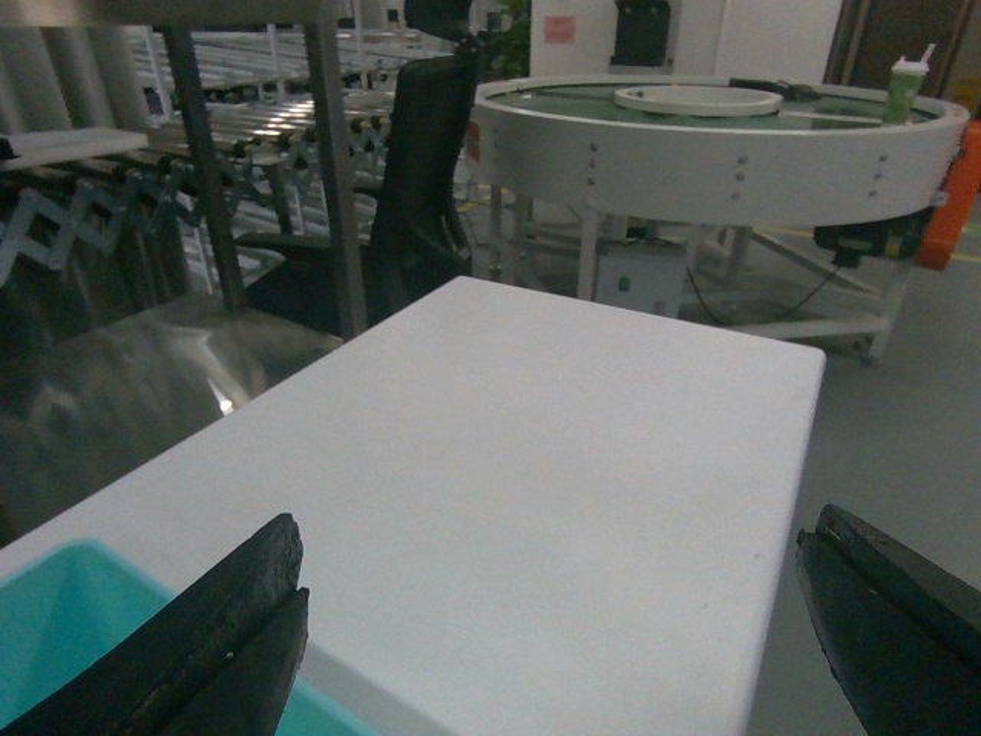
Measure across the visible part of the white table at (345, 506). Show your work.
Real span ≈ 55.5 cm
Opposite edges: (75, 506), (794, 506)
Span in the image = 794 - 75 = 719 px
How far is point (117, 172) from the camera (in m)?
1.402
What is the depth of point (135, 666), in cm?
6.8
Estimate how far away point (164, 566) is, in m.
0.423
